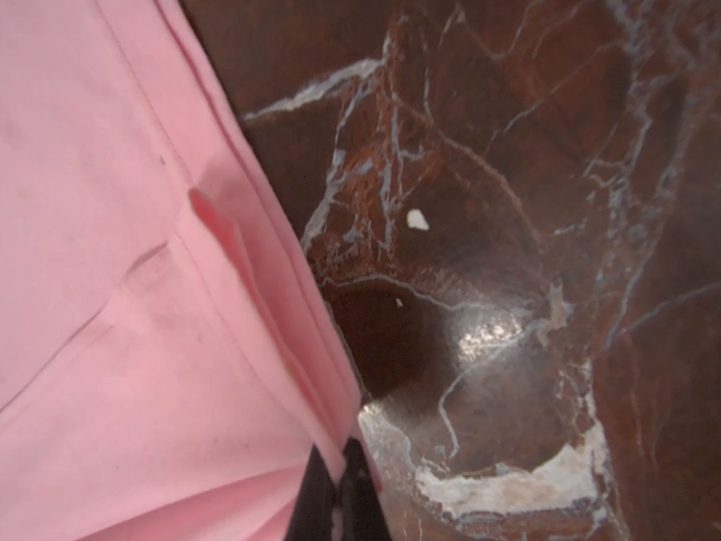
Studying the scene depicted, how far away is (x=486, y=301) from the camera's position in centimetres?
11.1

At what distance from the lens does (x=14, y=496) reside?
0.122m

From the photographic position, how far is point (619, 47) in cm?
9.6

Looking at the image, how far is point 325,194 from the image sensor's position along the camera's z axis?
0.353 ft

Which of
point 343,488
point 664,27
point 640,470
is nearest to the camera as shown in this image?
point 343,488

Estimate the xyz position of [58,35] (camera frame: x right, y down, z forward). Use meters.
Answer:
(-0.099, -0.072, 0.099)

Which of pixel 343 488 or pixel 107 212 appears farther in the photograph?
pixel 107 212

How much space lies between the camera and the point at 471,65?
0.099 meters

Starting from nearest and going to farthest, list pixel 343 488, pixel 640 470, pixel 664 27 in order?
1. pixel 343 488
2. pixel 664 27
3. pixel 640 470

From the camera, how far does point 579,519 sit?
0.122m

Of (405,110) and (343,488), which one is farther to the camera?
(405,110)

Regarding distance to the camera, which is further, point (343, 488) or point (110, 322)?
point (110, 322)

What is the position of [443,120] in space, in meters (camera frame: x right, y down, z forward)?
(0.025, -0.043, 0.102)

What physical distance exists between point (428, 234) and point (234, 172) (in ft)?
0.218

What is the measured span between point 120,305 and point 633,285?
16.6 cm

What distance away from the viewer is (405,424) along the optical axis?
0.120 metres

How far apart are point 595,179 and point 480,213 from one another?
0.107 feet

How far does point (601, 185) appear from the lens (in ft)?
0.337

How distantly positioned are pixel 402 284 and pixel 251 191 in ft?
0.191

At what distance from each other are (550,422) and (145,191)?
0.507 feet

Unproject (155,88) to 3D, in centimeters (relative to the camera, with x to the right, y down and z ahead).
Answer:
(-6.7, -5.6, 10.1)

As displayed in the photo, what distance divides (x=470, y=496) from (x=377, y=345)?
0.203 feet

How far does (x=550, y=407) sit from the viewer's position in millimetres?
116
